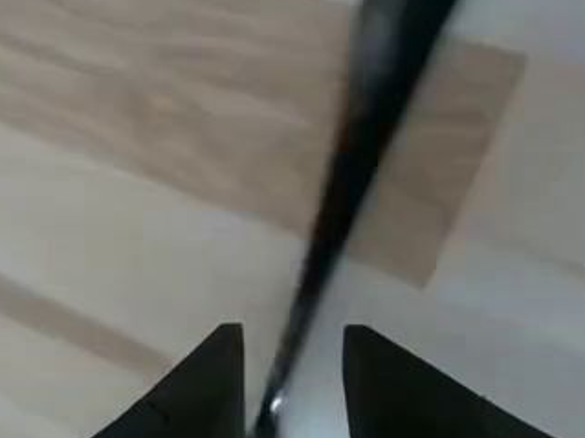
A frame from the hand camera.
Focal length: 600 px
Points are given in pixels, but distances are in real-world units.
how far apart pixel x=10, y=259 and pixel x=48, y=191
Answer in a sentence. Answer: In the real scene, pixel x=10, y=259 and pixel x=48, y=191 are separated by 27 millimetres, point to point.
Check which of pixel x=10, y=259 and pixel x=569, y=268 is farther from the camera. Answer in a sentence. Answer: Between pixel x=10, y=259 and pixel x=569, y=268, the one lying at greater depth is pixel x=10, y=259.
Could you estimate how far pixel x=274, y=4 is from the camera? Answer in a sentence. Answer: The scene depth at pixel x=274, y=4 is 109 millimetres.
